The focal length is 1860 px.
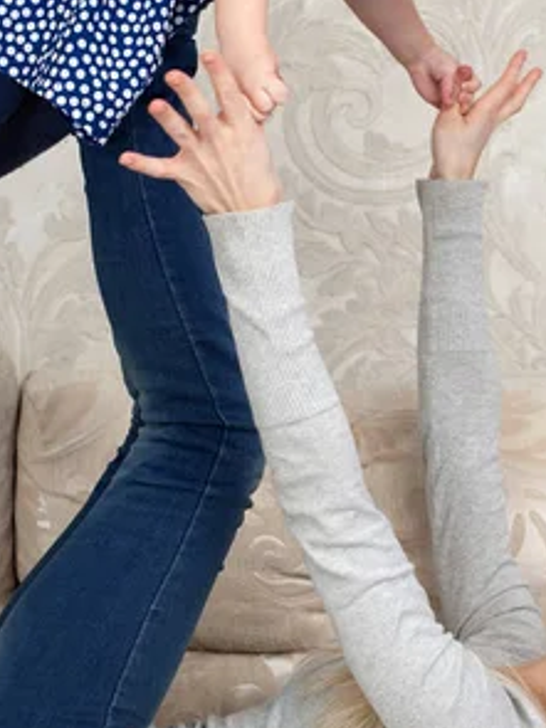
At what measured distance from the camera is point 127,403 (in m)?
2.18

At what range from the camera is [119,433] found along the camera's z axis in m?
2.17

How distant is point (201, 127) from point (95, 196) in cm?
29

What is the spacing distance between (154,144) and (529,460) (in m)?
0.61

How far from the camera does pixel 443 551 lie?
1.99 metres

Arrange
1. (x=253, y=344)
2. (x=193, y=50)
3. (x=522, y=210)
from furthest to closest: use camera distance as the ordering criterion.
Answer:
(x=522, y=210) > (x=193, y=50) > (x=253, y=344)

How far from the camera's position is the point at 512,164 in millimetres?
2476

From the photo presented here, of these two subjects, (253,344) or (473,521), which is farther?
(473,521)

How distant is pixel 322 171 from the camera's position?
249 centimetres

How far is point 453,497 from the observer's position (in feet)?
6.52

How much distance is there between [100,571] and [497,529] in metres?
0.46

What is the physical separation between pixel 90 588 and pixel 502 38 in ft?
3.54

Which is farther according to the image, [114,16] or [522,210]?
[522,210]

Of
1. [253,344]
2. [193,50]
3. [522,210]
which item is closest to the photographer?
[253,344]

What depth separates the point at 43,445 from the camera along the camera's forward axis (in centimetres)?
219

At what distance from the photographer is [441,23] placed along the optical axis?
2460 mm

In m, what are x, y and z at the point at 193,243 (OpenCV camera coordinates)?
(-0.08, -0.12, 1.77)

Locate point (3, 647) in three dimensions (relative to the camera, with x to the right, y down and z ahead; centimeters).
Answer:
(-25, 26, 173)

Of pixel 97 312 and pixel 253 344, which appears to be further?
pixel 97 312

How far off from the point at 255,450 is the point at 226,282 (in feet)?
0.90

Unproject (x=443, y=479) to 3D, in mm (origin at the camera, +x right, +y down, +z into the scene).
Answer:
(183, 125, 1993)

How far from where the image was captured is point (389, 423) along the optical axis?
7.02 feet

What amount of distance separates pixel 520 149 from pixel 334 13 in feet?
1.01
